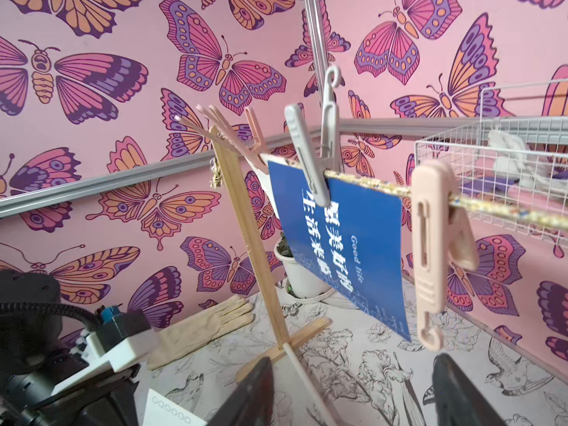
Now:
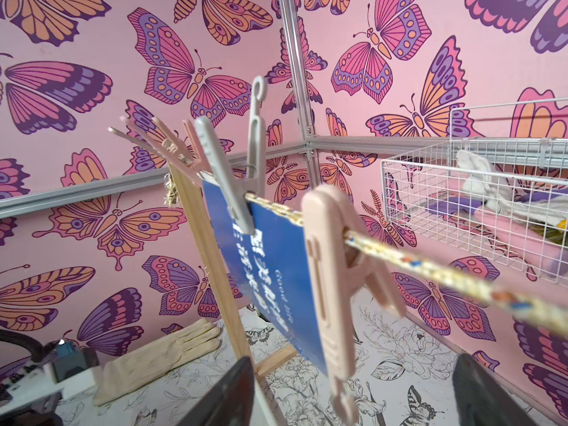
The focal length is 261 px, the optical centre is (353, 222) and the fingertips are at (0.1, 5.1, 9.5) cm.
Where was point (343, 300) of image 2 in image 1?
[444, 250]
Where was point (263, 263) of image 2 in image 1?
[336, 231]
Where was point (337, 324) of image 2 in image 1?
[437, 268]
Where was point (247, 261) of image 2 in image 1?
[316, 231]
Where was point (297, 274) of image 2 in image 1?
[377, 238]
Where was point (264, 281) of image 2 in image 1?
[334, 248]
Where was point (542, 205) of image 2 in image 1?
out of view
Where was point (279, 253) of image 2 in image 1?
[358, 221]
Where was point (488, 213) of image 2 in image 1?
[524, 190]
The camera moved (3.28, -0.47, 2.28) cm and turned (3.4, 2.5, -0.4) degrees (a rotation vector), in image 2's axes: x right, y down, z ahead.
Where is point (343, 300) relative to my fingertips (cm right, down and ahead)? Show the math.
In image 1: (444, 250)
Lens distortion: small
With the camera's turn undone = (444, 250) rotated by (-3.4, -2.5, 0.4) degrees = (432, 266)
Shift in x = 432 - 343 = 89 px
Pixels from centre = 432 - 353 = 79 px
Depth = (focal length * move right - pixels from centre * move ahead) / shift = (261 * 3.28 - 79 * 2.28) / 89 = (856.08 - 180.12) / 89 = 675.96 / 89 = 7.6 cm
Right of the camera: about -0.3 cm
Down from the camera: about 2.1 cm
Offset = (right, down, depth) - fingertips = (-0.3, 2.1, 7.6) - (0.1, 5.1, 9.5) = (-0.4, -3.0, -1.9) cm
Between the fingers? no
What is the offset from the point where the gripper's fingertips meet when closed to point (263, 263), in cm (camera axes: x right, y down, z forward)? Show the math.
In image 1: (336, 231)
Lens distortion: small
With the camera's turn undone = (336, 231) rotated by (-3.4, -2.5, 0.4) degrees = (324, 246)
Shift in x = 324 - 263 = 61 px
Pixels from centre = 324 - 353 = -29 px
Depth = (focal length * move right - pixels from centre * move ahead) / shift = (261 * 3.28 - (-29) * 2.28) / 61 = (856.08 - (-66.12)) / 61 = 922.2 / 61 = 15.1 cm
Right of the camera: about -5.2 cm
Down from the camera: about 2.2 cm
Offset = (right, down, depth) - fingertips = (-5.2, 2.2, 15.1) - (0.1, 5.1, 9.5) = (-5.3, -2.9, 5.6) cm
Between the fingers? no
